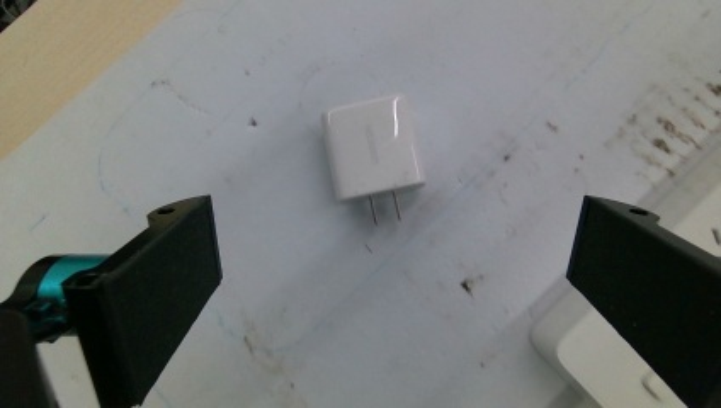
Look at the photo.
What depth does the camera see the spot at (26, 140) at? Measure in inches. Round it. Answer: 9
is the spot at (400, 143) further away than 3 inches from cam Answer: yes
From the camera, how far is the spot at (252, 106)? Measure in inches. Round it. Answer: 9
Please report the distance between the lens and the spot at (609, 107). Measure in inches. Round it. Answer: 8
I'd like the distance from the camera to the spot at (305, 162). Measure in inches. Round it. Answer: 9
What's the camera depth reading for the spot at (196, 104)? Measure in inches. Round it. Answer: 9
